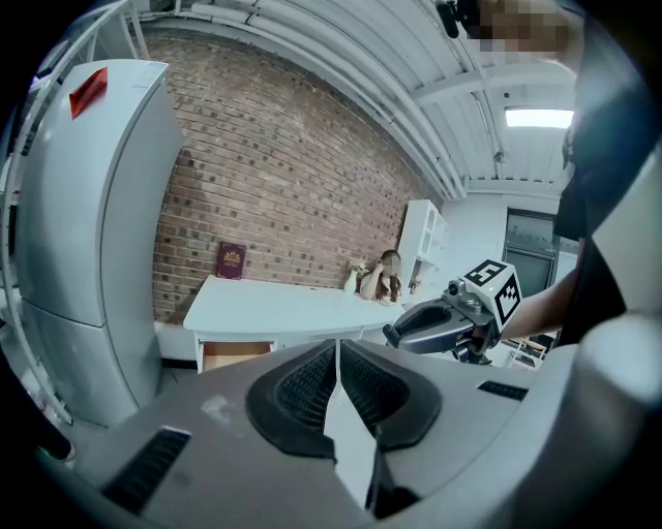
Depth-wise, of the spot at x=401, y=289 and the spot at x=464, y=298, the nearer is the spot at x=464, y=298.
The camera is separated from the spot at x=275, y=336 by 576 mm.
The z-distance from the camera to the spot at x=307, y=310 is 808 mm.
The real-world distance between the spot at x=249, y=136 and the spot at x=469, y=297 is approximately 1296 mm.
